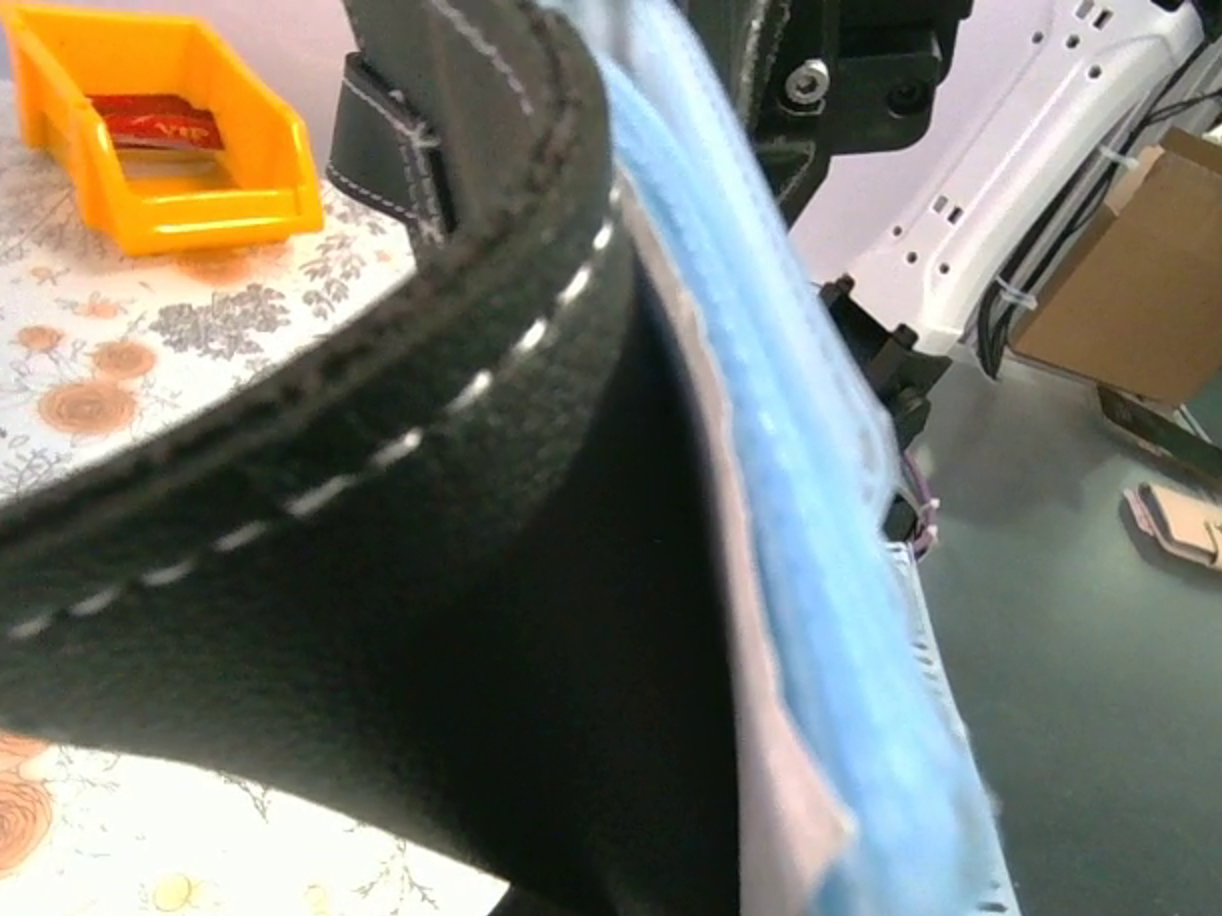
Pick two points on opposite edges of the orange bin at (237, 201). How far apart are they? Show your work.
Real span: about 16.4 cm
Edge pixels: (23, 132), (286, 106)
Span in the image = sqrt((286 - 23)^2 + (132 - 106)^2) = 264 px
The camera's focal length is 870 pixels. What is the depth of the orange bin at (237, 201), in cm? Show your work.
Distance = focal length * real span / span in the image = 870 * 16.4 / 264 = 54.0 cm
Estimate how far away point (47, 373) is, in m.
0.432
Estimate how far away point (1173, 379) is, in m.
0.924
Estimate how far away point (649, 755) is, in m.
0.063
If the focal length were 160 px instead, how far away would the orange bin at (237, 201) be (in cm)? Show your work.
Distance = focal length * real span / span in the image = 160 * 16.4 / 264 = 9.9 cm
